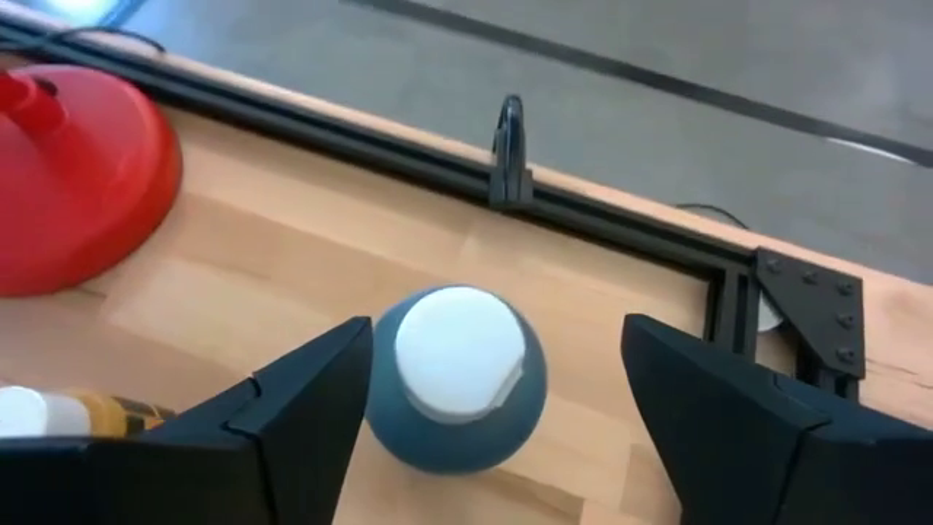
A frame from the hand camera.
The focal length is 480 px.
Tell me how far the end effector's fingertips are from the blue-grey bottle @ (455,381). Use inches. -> 0.6 in
